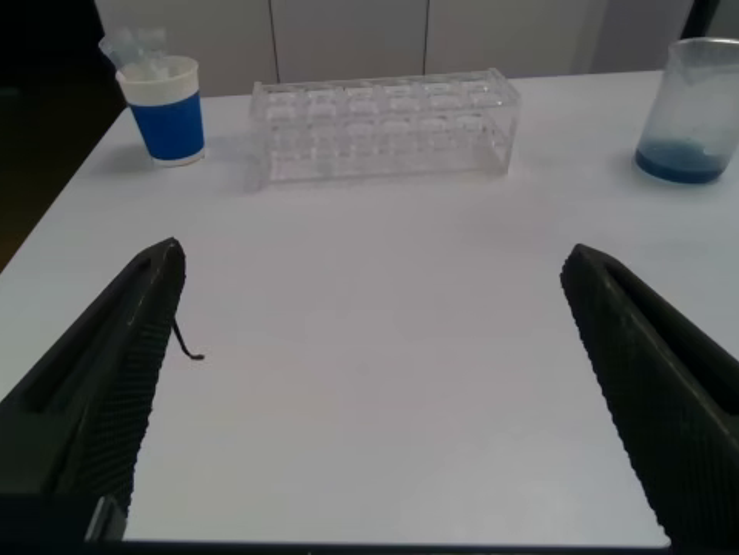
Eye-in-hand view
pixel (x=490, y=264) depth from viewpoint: 15 in.
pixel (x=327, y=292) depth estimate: 14 in.
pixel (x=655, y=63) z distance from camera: 50 in.
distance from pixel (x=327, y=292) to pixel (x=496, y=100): 9 in.
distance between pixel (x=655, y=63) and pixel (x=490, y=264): 47 in.
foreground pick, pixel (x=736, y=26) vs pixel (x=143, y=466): Pixel (x=143, y=466).
